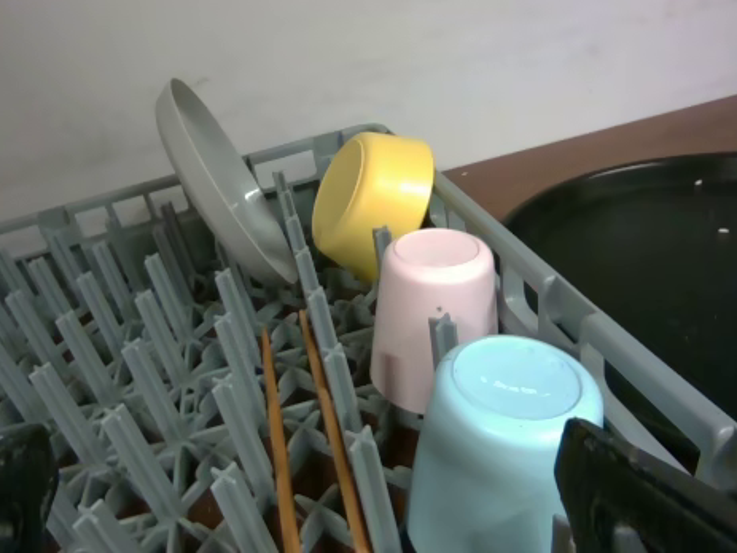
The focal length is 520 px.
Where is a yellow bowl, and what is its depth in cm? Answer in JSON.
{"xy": [374, 193], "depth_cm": 35.4}
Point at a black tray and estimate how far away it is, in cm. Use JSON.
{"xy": [707, 289], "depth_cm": 34.8}
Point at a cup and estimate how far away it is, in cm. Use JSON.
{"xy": [438, 281], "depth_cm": 25.2}
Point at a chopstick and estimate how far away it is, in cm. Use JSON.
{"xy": [349, 510], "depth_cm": 24.2}
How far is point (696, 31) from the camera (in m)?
0.587
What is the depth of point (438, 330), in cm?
24.1
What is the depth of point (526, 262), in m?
0.254
